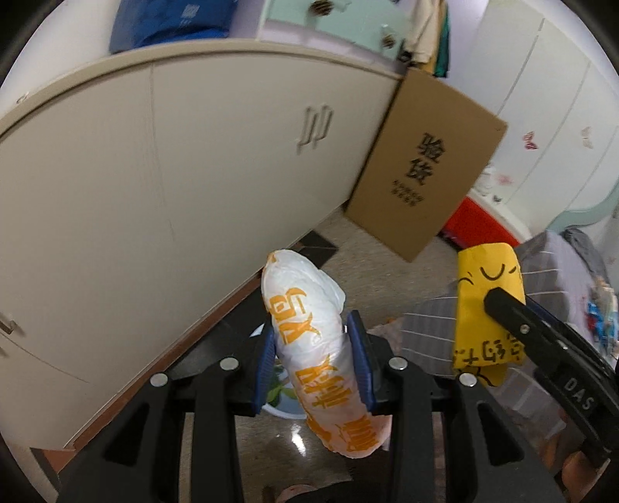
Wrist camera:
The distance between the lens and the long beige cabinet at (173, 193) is 31.9 cm.
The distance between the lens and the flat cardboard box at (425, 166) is 83.9 cm.
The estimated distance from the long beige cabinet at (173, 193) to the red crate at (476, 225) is 143.7 cm.
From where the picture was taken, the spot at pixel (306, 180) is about 68.4 cm away.
